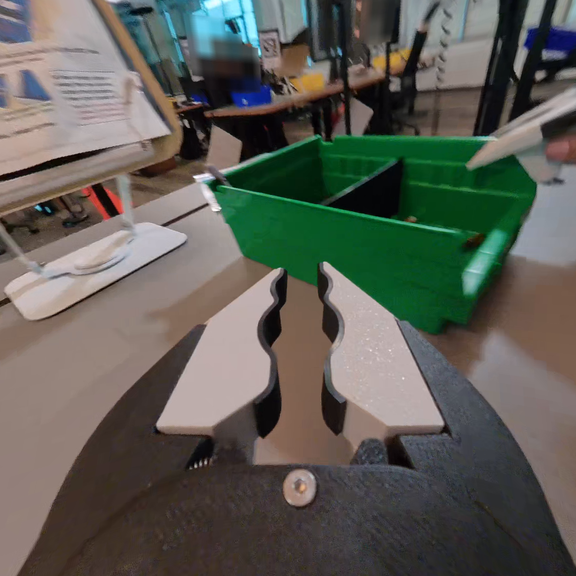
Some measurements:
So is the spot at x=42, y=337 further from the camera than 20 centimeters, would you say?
yes
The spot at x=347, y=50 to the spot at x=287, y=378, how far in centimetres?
Straight line: 133.7 centimeters.
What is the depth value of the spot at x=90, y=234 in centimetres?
About 55.3 centimeters.
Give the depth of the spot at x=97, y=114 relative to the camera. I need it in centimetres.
Close to 33.6 centimeters.
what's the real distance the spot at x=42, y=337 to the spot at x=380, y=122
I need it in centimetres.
Straight line: 438.9 centimeters.
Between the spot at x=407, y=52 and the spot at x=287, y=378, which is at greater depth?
The spot at x=407, y=52 lies farther out.
